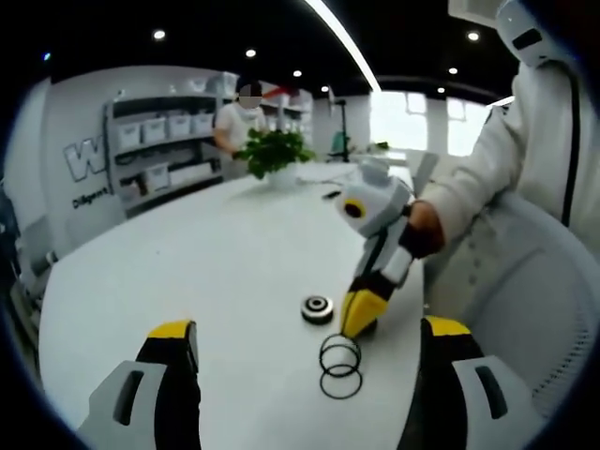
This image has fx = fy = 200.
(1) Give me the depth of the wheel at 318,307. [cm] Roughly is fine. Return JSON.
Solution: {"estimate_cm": 24}
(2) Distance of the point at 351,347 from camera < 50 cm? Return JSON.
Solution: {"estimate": true}
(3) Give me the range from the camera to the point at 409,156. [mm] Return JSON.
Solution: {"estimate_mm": 4455}
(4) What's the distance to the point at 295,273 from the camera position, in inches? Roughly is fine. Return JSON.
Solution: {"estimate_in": 14}
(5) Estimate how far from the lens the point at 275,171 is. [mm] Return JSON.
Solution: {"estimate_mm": 856}
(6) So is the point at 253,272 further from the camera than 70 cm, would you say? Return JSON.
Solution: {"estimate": false}
